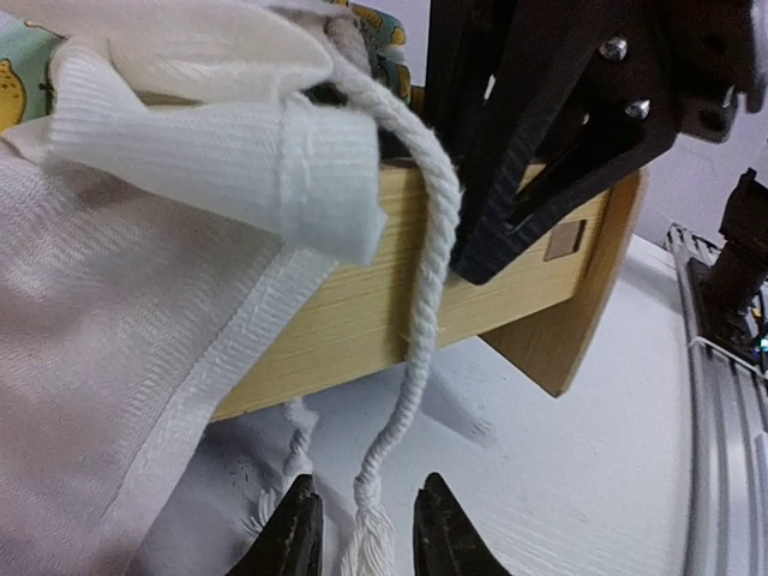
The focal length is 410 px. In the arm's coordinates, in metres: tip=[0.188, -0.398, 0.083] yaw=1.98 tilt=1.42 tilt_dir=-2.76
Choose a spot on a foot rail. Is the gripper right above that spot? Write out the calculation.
Foot rail: at (360, 300)
Where the gripper would land: (337, 568)
Offset right in the image: about -0.010 m, ignoring height (the point only appears right of the landing spot because of the viewpoint)
Offset up in the image: about 0.022 m
Image right, in the arm's axes = (cos(yaw), sin(yaw)) = (cos(1.98), sin(1.98)) = (-0.398, 0.917)
Image up, in the arm's axes = (-sin(yaw), cos(yaw)) = (-0.917, -0.398)
Move = offset right * image right + offset up * image up = -0.010 * (-0.398, 0.917) + 0.022 * (-0.917, -0.398) = (-0.016, -0.018) m
New position = tip + move = (0.188, -0.398) + (-0.016, -0.018) = (0.172, -0.416) m
Distance to move = sqrt((-0.016)^2 + (-0.018)^2) = 0.024 m
Lined up (within 0.02 m)? 0.024 >= 0.02, so no
